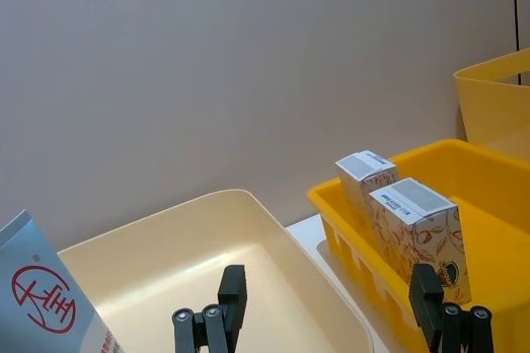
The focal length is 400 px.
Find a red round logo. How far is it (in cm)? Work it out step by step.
Pixel: (45, 299)
Endpoints: (18, 270), (72, 325)
Span in pixels = sqrt((72 - 18)^2 + (325 - 270)^2) = 77 px
True span: about 3.8 cm
Distance from the camera = focal length * true span / span in pixels = 400 * 3.8 / 77 = 19.7 cm
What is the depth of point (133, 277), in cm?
44.6
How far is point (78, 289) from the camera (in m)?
0.223
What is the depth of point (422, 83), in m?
0.528
